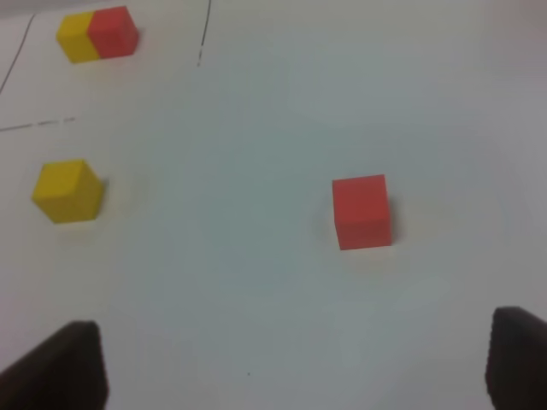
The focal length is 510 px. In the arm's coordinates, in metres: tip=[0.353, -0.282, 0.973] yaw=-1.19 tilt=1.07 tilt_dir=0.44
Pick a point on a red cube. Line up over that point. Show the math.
Red cube: pixel (361, 211)
Spot straight below the gripper: below the picture
Gap right in the picture ≈ 0.037 m
Gap up in the picture ≈ 0.159 m
Picture right, in the arm's axes = (cos(yaw), sin(yaw)) = (cos(-1.19), sin(-1.19)) = (0.372, -0.928)
Picture up, in the arm's axes = (-sin(yaw), cos(yaw)) = (0.928, 0.372)
Move = gap right × picture right + gap up × picture up = 0.037 × (0.372, -0.928) + 0.159 × (0.928, 0.372) = (0.161, 0.025) m
Target = tip + move = (0.353, -0.282) + (0.161, 0.025) = (0.514, -0.257) m
Length of the move = √(0.161² + 0.025²) = 0.163 m
Lined up before moving (within 0.02 m)? 0.163 ≥ 0.02, so no
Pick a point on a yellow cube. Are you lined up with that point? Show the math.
Yellow cube: pixel (69, 192)
Spot straight below the gripper: below the picture
Gap right in the picture ≈ -0.178 m
Gap up in the picture ≈ 0.207 m
Picture right, in the arm's axes = (cos(yaw), sin(yaw)) = (cos(-1.19), sin(-1.19)) = (0.372, -0.928)
Picture up, in the arm's axes = (-sin(yaw), cos(yaw)) = (0.928, 0.372)
Move = gap right × picture right + gap up × picture up = -0.178 × (0.372, -0.928) + 0.207 × (0.928, 0.372) = (0.126, 0.242) m
Target = tip + move = (0.353, -0.282) + (0.126, 0.242) = (0.479, -0.040) m
Length of the move = √(0.126² + 0.242²) = 0.273 m
Lined up (within 0.02 m)? 0.273 ≥ 0.02, so no
